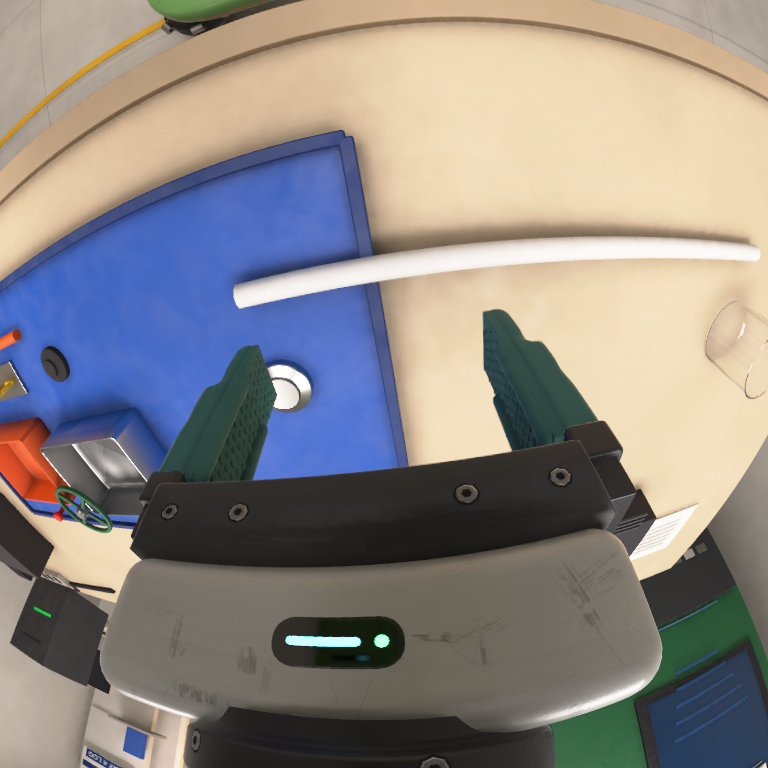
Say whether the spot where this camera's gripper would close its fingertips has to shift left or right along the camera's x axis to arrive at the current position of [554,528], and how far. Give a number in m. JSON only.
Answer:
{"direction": "right", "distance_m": 0.032}

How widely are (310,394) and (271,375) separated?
0.044 metres

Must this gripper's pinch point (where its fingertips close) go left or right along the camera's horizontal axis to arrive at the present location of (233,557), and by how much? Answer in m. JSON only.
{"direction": "left", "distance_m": 0.022}

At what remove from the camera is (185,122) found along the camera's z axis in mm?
222

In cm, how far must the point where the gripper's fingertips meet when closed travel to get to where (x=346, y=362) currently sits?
19.7

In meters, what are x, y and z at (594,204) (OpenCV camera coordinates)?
(0.196, -0.167, 0.268)

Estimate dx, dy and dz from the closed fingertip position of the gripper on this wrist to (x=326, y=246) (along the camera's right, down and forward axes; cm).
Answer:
(-4.3, -10.1, 12.9)

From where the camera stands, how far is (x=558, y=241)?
266mm

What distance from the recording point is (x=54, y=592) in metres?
0.961

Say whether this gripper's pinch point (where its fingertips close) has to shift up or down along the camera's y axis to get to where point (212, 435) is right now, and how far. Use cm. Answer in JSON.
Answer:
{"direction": "down", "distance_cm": 2.8}

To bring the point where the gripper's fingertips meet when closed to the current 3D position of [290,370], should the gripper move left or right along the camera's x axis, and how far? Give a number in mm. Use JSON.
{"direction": "left", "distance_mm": 85}

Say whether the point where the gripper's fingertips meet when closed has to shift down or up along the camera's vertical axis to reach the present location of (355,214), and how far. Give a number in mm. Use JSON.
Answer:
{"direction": "up", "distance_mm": 119}

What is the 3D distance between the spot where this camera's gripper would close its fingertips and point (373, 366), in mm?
198

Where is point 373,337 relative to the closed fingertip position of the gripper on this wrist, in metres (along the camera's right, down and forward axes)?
(-0.005, -0.031, 0.179)

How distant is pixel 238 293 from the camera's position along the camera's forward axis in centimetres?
27.9

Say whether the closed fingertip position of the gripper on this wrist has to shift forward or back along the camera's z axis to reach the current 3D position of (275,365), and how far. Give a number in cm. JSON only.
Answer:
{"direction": "forward", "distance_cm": 18.3}

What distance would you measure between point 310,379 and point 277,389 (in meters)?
0.034

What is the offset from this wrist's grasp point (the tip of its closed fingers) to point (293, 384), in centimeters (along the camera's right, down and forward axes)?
(-8.3, 1.3, 18.9)

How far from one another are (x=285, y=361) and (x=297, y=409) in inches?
2.14

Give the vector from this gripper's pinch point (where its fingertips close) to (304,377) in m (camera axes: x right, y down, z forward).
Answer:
(-0.072, 0.006, 0.191)
